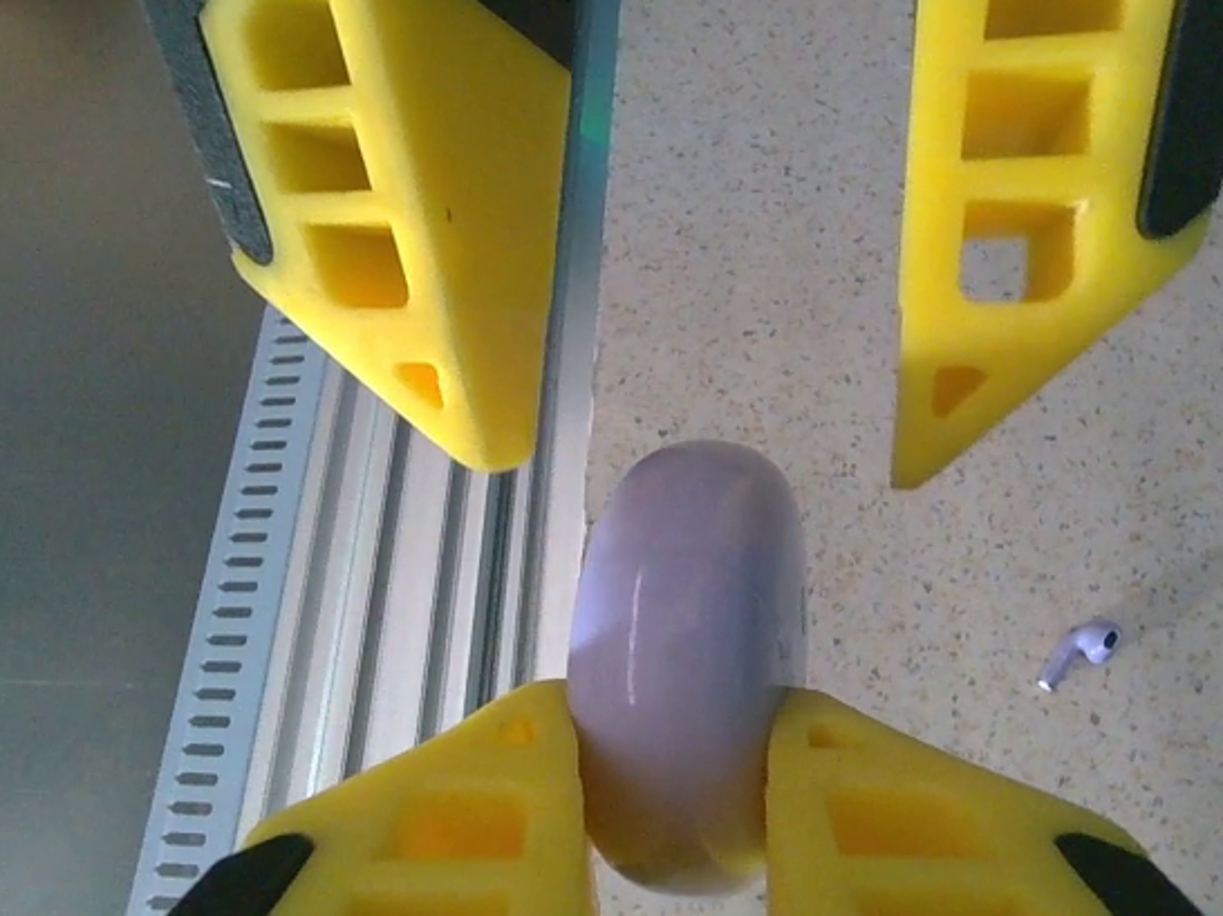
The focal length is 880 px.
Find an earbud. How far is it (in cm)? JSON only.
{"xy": [1094, 639], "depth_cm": 30.1}
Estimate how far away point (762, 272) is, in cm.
39.3
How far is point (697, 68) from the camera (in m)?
0.446
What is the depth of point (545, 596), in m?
0.353
